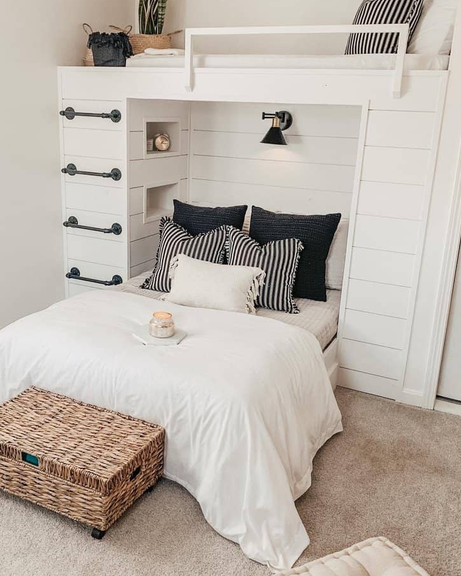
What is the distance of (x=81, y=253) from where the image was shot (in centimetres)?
363

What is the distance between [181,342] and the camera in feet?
7.92

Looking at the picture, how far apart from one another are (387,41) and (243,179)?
1303 millimetres

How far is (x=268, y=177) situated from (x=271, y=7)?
1017 mm

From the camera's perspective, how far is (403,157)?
277 centimetres

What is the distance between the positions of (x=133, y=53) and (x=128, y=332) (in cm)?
184

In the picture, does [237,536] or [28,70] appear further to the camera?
[28,70]

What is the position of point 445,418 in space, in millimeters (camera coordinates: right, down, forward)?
(1067, 644, 2970)

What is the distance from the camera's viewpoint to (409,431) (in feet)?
9.26

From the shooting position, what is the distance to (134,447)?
2055mm

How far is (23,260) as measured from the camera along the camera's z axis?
132 inches

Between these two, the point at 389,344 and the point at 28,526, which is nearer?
the point at 28,526

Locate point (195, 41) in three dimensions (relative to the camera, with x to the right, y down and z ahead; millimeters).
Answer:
(-226, -1591, 3713)

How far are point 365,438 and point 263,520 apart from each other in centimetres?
90

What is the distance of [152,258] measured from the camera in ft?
12.5

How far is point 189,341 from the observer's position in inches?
94.9

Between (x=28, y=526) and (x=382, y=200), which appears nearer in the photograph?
(x=28, y=526)

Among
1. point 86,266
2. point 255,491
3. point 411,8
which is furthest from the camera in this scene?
point 86,266

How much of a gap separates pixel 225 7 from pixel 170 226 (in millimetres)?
1452

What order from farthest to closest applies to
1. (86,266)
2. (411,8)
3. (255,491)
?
(86,266) > (411,8) > (255,491)

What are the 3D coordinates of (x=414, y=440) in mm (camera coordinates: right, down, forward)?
(846, 701, 2748)

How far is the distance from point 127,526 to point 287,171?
7.64ft

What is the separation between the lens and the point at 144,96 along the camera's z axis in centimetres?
321
